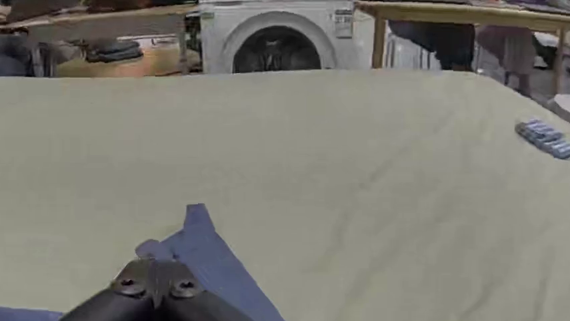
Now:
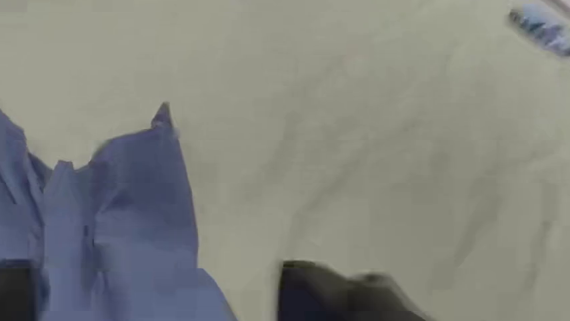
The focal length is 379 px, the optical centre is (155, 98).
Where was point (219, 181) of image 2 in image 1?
[286, 259]
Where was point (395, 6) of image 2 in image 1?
[418, 123]
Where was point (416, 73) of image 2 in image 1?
[437, 179]
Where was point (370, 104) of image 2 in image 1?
[401, 203]
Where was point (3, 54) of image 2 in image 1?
[69, 138]
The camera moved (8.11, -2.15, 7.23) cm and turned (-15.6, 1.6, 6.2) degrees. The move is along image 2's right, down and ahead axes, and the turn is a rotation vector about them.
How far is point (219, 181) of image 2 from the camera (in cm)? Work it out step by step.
In image 1: (286, 259)
Lens distortion: too large to triangulate
Depth ≈ 30.7 cm
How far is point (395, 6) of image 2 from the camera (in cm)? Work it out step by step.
In image 1: (418, 123)
Lens distortion: too large to triangulate
Depth ≈ 52.9 cm
